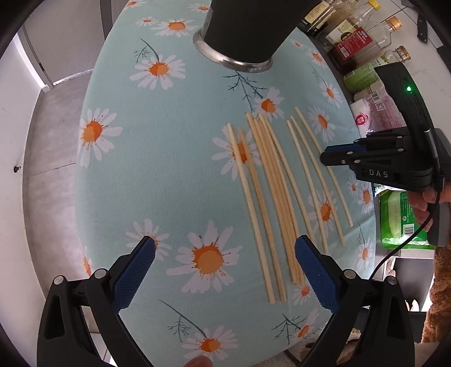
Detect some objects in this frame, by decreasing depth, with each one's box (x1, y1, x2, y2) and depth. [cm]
1. white plastic tube: [350, 99, 370, 137]; 24.1 cm
2. wooden chopstick: [260, 115, 304, 285]; 17.5 cm

